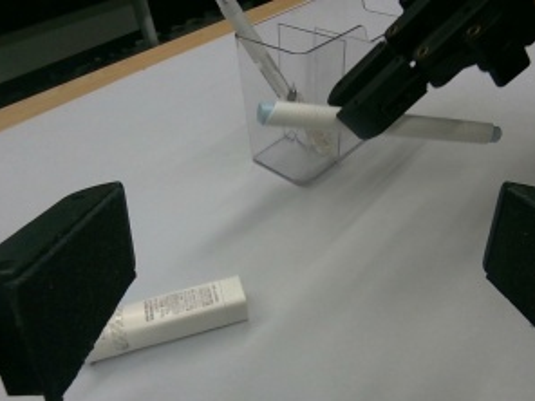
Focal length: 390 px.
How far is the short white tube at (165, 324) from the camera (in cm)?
20.3
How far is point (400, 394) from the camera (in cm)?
18.6
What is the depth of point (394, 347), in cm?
20.3
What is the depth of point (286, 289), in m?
0.233
